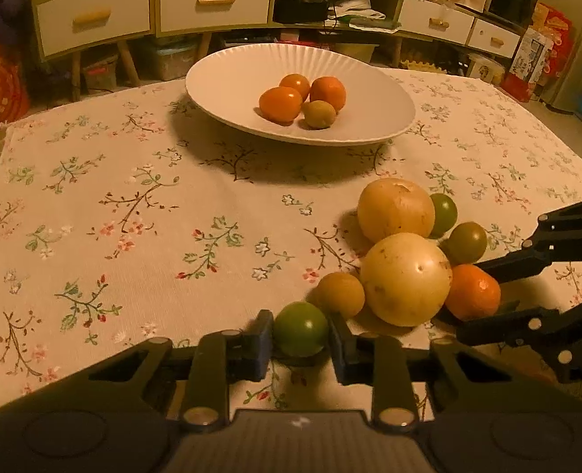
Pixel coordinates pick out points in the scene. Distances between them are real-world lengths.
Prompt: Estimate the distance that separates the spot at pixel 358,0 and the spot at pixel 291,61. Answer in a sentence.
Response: A string stretched from the spot at pixel 358,0 to the spot at pixel 291,61 would measure 104.4 centimetres.

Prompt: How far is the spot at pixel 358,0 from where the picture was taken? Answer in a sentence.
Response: Looking through the camera, the spot at pixel 358,0 is about 104.4 centimetres away.

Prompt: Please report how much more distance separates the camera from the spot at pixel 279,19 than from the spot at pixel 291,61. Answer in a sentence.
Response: From the viewpoint, the spot at pixel 279,19 is farther than the spot at pixel 291,61 by approximately 63.2 centimetres.

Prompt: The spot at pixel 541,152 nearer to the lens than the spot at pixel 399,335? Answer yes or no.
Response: no

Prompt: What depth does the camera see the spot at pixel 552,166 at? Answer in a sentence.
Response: The range from the camera to the spot at pixel 552,166 is 34.1 centimetres.

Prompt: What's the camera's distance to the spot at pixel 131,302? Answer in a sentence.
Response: The depth of the spot at pixel 131,302 is 16.4 centimetres.

